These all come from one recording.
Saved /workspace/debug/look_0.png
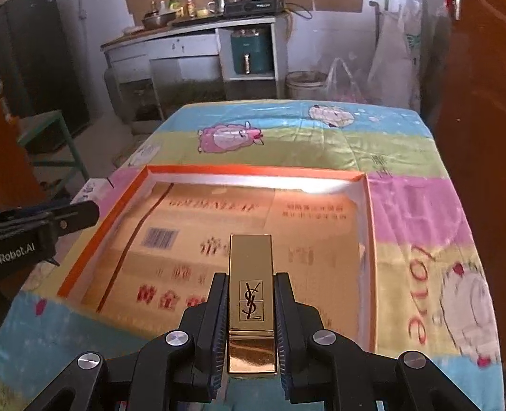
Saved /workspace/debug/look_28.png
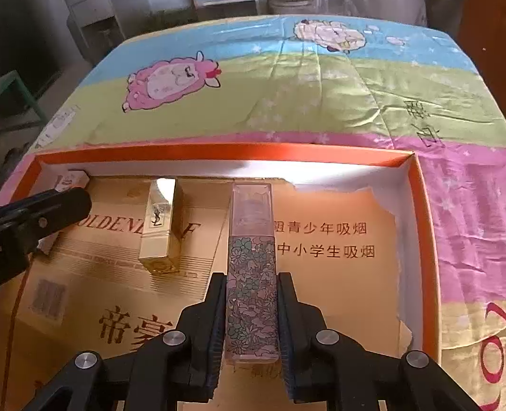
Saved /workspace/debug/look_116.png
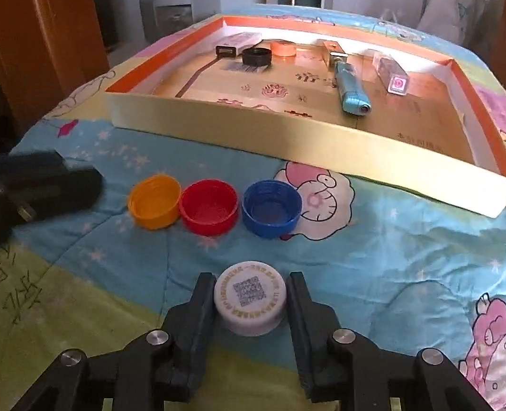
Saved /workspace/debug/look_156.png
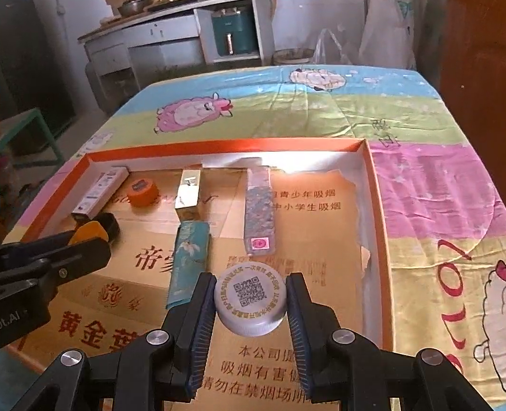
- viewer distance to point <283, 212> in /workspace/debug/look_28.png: 0.174 metres
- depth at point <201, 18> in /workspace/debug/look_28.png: 1.337 metres
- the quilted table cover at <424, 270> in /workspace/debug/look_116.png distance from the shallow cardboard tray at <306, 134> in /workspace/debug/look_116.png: 0.099 metres
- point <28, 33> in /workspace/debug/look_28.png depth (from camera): 1.599 metres
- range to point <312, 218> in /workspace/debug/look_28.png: 0.169 metres
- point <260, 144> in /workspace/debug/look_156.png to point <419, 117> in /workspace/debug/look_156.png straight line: 0.216 metres
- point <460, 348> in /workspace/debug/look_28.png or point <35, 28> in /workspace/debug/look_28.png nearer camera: point <460, 348> in /workspace/debug/look_28.png
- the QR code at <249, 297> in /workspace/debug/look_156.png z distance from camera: 0.111 metres
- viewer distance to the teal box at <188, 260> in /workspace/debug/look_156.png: 0.187 metres
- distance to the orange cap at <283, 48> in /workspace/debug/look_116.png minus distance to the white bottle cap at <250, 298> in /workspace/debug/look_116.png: 0.180 metres
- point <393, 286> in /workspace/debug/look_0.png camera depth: 0.250 metres
